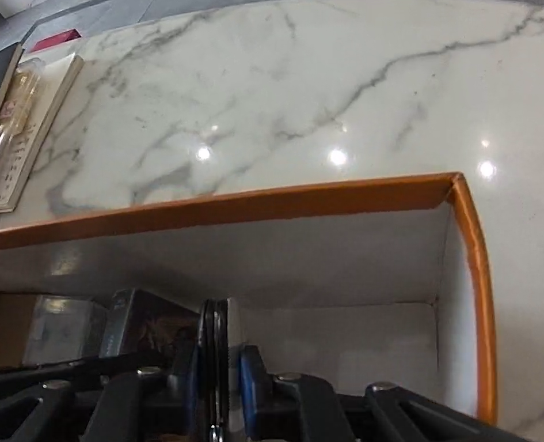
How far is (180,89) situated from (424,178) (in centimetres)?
28.4

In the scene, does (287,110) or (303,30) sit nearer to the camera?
(287,110)

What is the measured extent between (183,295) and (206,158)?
133 millimetres

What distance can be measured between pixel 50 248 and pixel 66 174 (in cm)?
19.7

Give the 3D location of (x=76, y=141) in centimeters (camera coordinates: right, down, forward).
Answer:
(-18.0, -7.7, 37.0)

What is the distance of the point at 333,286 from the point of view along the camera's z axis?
0.20 meters

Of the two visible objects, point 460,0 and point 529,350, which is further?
point 460,0

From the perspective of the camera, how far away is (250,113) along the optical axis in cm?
31.7

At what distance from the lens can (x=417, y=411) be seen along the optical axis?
7.9 centimetres

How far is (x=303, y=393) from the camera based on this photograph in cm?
8.4

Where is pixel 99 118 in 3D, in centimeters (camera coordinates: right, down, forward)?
(-15.8, -9.8, 37.4)

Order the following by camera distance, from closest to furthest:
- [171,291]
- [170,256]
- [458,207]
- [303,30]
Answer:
[458,207], [170,256], [171,291], [303,30]

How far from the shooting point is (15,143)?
37.8cm

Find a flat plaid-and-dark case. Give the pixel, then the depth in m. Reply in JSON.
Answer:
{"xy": [221, 355], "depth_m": 0.125}

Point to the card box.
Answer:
[159, 325]

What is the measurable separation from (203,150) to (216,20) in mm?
172

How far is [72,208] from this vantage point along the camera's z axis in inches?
12.81

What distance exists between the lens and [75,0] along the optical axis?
62.73 inches

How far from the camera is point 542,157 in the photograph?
232 millimetres
